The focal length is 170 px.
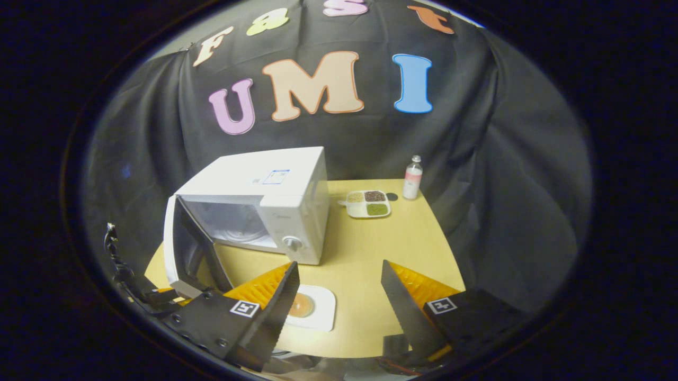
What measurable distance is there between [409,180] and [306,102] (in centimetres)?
50.0

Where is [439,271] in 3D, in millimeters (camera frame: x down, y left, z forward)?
(236, -270, 356)

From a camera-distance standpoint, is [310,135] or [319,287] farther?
[310,135]

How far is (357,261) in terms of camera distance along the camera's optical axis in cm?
43.0

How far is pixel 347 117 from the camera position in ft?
1.874

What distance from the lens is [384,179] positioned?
757 mm

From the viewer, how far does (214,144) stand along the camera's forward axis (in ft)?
2.117

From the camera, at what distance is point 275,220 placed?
30.4 cm

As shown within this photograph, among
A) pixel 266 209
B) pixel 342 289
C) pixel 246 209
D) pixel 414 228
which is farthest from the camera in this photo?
pixel 246 209

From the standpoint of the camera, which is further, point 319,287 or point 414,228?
point 414,228

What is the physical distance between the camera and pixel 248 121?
1.910 ft

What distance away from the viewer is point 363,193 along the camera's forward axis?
2.200 ft

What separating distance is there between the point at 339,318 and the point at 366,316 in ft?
0.204

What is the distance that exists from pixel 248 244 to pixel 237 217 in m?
0.151

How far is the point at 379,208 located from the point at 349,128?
35.8cm

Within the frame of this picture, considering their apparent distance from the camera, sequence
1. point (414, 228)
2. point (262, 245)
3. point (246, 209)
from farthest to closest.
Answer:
point (246, 209), point (414, 228), point (262, 245)

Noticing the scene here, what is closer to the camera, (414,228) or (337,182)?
(414,228)

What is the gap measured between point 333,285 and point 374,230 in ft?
0.769

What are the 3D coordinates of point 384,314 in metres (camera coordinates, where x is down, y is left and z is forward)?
(0.313, -0.104, 0.286)

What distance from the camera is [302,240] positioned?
33.9 cm

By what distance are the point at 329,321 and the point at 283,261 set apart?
0.791 ft

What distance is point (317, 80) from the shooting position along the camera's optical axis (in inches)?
18.39

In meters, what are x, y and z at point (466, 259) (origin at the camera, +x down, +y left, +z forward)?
(0.422, -0.734, 0.701)
